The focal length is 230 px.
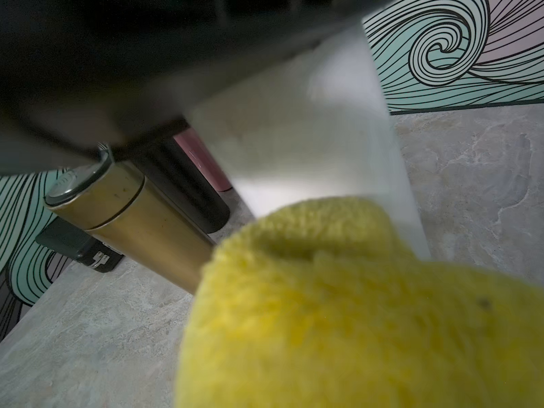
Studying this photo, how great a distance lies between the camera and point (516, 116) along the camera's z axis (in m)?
0.339

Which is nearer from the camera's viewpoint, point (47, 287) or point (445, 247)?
point (445, 247)

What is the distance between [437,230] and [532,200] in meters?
0.124

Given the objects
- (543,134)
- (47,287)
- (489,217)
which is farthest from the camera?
(47,287)

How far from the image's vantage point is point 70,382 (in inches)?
14.03

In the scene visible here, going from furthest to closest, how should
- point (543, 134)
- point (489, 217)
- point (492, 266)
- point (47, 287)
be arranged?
1. point (47, 287)
2. point (543, 134)
3. point (489, 217)
4. point (492, 266)

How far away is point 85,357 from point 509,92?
2.663ft

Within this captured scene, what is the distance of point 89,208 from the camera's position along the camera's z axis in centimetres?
19.3

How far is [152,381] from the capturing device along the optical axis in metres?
0.310

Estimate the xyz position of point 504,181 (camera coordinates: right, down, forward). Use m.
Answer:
(0.328, -0.029, 0.288)

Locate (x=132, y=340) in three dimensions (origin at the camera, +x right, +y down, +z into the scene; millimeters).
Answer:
(-199, 184, 359)

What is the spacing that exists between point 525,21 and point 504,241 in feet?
1.079

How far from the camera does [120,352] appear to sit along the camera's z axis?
35.5 centimetres

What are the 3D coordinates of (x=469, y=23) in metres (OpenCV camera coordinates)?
(0.323, -0.276, 0.338)

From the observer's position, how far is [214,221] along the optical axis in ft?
1.411

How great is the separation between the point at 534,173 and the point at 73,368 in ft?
2.318

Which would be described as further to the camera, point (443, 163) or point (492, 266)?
point (443, 163)

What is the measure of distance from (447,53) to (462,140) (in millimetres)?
154

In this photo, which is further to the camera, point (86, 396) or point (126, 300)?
point (126, 300)

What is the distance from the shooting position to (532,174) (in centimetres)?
27.7

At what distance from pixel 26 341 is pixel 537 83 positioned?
3.181 ft

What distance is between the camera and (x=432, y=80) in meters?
0.412

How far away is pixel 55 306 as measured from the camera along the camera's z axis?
0.466 metres
